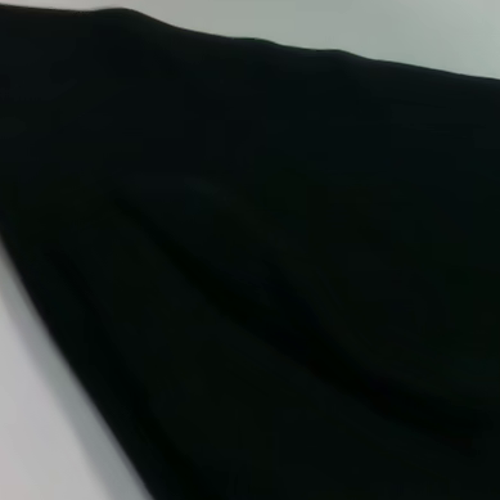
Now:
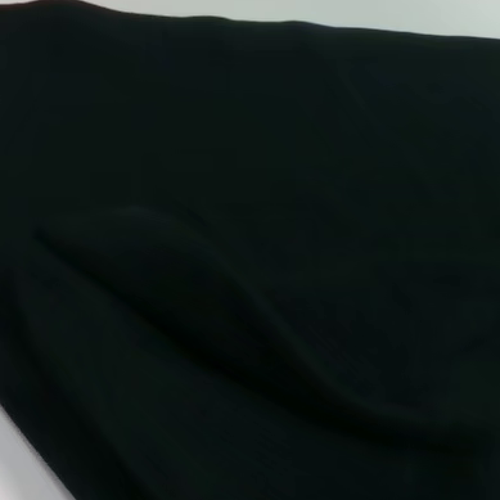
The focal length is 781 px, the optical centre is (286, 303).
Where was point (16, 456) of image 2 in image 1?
[62, 394]
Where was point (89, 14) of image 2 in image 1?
[148, 26]
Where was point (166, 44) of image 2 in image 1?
[216, 58]
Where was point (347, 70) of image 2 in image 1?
[383, 97]
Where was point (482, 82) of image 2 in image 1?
out of view
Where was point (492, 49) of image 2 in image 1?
out of view
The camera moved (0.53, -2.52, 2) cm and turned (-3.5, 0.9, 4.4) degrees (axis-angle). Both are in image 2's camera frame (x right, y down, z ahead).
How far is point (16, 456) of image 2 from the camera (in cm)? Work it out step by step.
Match in image 1: (62, 394)
Lens distortion: small
With the camera's turn undone = (62, 394) rotated by (3.5, -0.9, -4.4) degrees = (56, 364)
Disparity in y = 364 - 456 = -92 px
Pixels from centre = 364 - 303 = 61 px
Depth = (focal length × move down - pixels from centre × move ahead) / disparity = (781 × (-2.52) - 61 × 2) / (-92) = (-1968.12 - 122) / (-92) = -2090.12 / (-92) = 22.7 cm
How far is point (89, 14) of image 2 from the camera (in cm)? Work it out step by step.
Match in image 1: (148, 26)
Lens distortion: small
With the camera's turn undone = (148, 26) rotated by (3.5, -0.9, -4.4) degrees = (109, -18)
Disparity in y = -18 - 14 = -32 px
Pixels from centre = -18 - 303 = -321 px
Depth = (focal length × move down - pixels from centre × move ahead) / disparity = (781 × (-2.52) - (-321) × 2) / (-32) = (-1968.12 - (-642)) / (-32) = -1326.12 / (-32) = 41.4 cm
